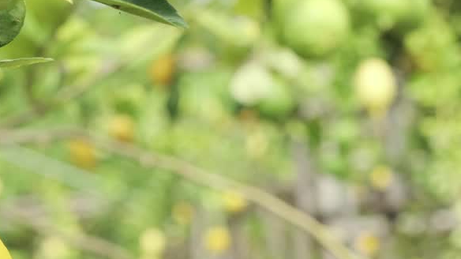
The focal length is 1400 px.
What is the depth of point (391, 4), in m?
1.618
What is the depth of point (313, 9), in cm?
141.5
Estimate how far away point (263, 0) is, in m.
1.595
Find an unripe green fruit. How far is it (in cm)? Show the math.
Position in the image: (316, 24)
Endpoints: (284, 39), (346, 9)
Span in the image = √((346 − 284)² + (39 − 9)²) = 69 px
Physical span ≈ 7.1 cm
Depth = focal length × physical span / span in the image = 1400 × 7.1 / 69 = 144.1 cm
